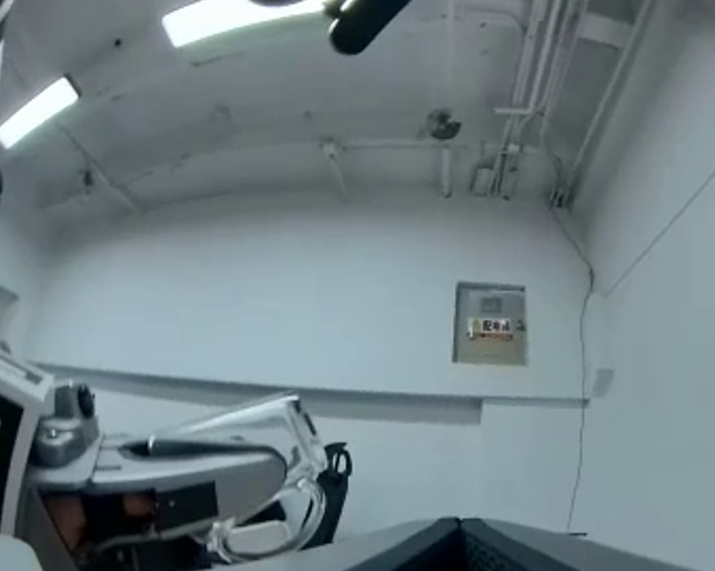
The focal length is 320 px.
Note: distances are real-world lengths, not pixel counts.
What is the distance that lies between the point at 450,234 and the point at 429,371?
98.6cm

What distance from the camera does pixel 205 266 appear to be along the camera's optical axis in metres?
2.651

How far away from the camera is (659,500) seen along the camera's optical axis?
711 millimetres

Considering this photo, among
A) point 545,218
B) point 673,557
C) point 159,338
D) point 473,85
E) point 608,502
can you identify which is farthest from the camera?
point 159,338

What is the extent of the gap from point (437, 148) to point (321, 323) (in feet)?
4.570

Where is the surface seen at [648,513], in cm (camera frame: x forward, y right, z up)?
(74.5, 120.5, -93.5)

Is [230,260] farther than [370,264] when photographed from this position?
Yes

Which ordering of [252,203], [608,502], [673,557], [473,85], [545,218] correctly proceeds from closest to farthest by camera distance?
[673,557] < [608,502] < [473,85] < [545,218] < [252,203]

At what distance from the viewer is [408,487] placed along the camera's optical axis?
5.201 ft

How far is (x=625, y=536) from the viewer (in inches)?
33.14

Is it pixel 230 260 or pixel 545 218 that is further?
pixel 230 260

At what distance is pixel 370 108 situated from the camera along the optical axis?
7.114ft

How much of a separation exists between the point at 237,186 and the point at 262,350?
1489 millimetres

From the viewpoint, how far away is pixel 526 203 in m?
2.189

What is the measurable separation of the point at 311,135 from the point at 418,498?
2.460m

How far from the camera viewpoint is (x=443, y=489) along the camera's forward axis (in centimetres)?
151.9

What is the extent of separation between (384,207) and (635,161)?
167.4 centimetres

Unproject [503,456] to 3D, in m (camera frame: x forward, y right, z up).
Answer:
(1.457, 0.776, -0.935)

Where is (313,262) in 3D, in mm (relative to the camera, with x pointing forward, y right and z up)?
(2366, -311, 164)

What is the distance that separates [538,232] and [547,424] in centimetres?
133.3

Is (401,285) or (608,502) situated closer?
(608,502)

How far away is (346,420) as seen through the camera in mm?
1886

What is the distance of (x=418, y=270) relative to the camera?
2.118 metres
